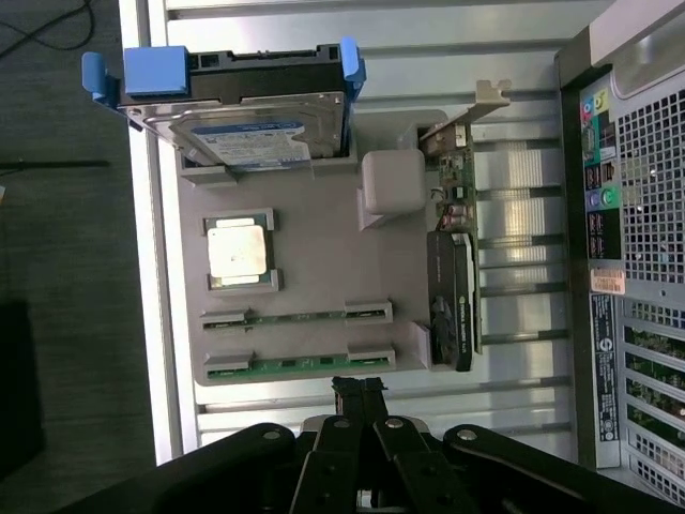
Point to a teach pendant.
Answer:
Not in the image
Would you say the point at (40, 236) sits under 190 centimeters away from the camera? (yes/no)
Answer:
Yes
